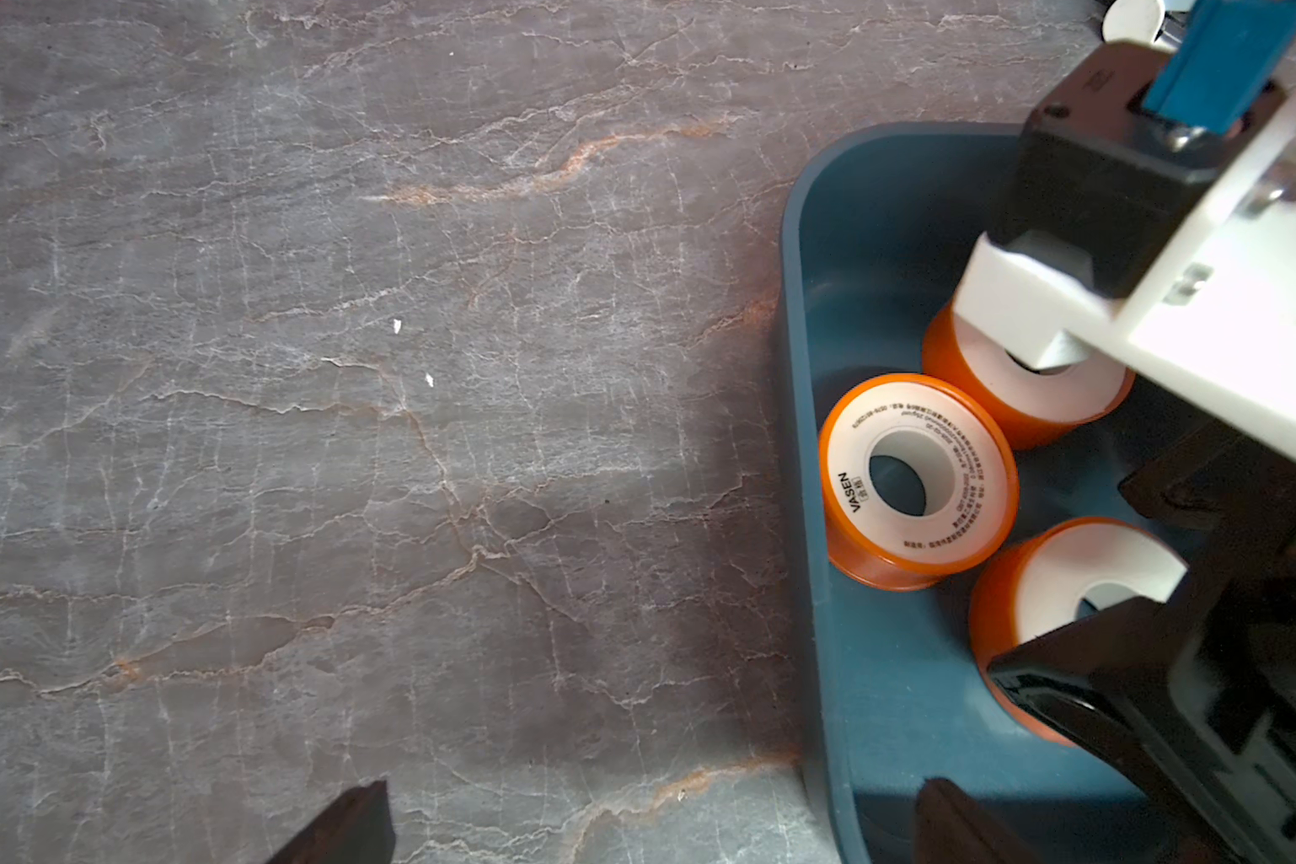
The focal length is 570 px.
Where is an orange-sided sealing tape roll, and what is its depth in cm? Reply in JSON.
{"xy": [909, 417], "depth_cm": 20.6}
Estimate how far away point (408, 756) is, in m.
0.19
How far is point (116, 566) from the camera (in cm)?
20.8
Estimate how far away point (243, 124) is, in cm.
27.2
